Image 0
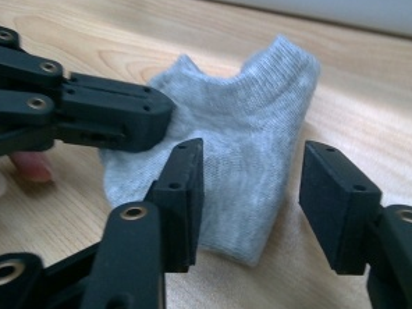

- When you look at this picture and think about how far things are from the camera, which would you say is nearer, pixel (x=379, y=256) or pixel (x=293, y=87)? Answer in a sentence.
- In the depth comparison of pixel (x=379, y=256) and pixel (x=293, y=87), the closer one is pixel (x=379, y=256).
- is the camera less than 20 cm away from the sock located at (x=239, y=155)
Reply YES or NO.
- YES.
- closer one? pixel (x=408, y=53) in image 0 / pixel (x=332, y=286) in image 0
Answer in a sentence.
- The nearer to the camera, of pixel (x=408, y=53) in image 0 and pixel (x=332, y=286) in image 0, is pixel (x=332, y=286) in image 0.
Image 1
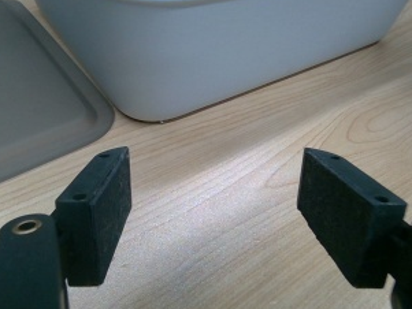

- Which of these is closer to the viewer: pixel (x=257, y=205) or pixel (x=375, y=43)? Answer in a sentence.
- Pixel (x=257, y=205) and pixel (x=375, y=43) differ in depth, and the closer of them is pixel (x=257, y=205).
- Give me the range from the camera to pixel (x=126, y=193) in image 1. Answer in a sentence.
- The z-distance from the camera to pixel (x=126, y=193) in image 1 is 9.6 cm.
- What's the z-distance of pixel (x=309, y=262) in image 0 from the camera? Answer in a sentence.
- The scene depth at pixel (x=309, y=262) in image 0 is 10.2 cm.
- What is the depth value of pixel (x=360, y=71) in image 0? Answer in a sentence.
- Judging by eye, pixel (x=360, y=71) in image 0 is 13.9 cm from the camera.
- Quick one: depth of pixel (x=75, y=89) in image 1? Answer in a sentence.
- The estimated depth of pixel (x=75, y=89) in image 1 from the camera is 19.8 cm.
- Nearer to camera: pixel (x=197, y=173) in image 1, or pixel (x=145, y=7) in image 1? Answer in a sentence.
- Of pixel (x=197, y=173) in image 1 and pixel (x=145, y=7) in image 1, the lower depth value goes to pixel (x=145, y=7) in image 1.
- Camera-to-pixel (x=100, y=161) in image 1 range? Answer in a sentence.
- Along the camera's viewing axis, pixel (x=100, y=161) in image 1 is 8.7 cm out.
